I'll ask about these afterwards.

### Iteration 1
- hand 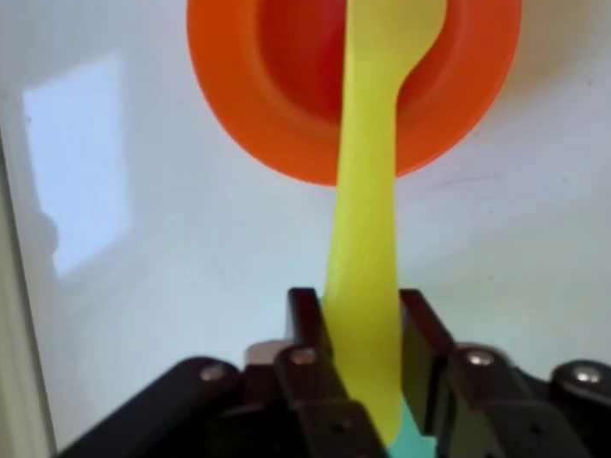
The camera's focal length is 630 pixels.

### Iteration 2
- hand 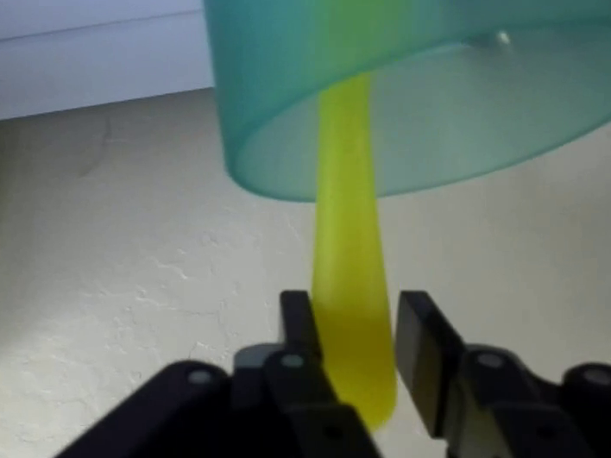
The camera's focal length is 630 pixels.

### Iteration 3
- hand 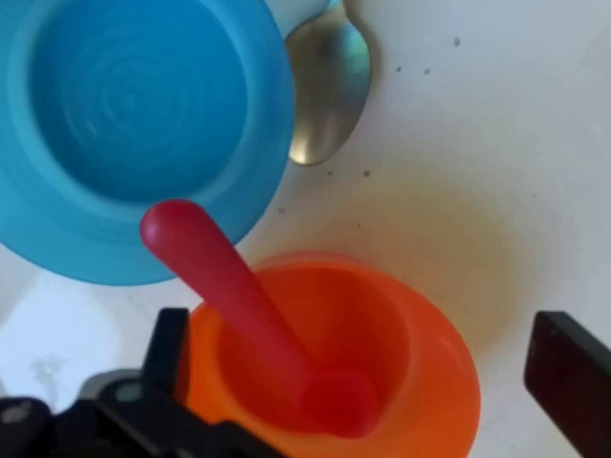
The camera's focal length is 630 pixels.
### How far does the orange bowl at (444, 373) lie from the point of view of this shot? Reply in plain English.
Somewhere near 24.6cm.

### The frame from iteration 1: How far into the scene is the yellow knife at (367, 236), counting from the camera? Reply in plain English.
About 15.7cm.

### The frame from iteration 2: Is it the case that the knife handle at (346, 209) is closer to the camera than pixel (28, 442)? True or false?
true

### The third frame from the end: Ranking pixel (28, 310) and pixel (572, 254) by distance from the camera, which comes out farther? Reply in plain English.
Pixel (28, 310), I'd say.

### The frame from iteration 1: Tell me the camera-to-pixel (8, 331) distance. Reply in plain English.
Maybe 35.5cm.

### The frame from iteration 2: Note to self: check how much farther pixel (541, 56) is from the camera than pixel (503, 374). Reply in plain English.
2.9cm, approximately.

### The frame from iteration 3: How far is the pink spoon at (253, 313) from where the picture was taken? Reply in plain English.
20.7cm, roughly.

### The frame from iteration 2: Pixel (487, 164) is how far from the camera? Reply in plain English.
Roughly 17.0cm.

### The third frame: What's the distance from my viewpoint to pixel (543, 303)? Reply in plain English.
It's 26.9cm away.

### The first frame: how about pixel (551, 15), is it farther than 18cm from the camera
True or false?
true

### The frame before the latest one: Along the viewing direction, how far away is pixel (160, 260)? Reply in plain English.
Roughly 44.0cm.

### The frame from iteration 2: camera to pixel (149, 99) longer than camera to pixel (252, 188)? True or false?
true

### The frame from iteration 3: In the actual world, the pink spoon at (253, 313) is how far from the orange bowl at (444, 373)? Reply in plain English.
8.4cm or so.

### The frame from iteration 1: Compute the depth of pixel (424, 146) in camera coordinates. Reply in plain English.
Roughly 25.0cm.

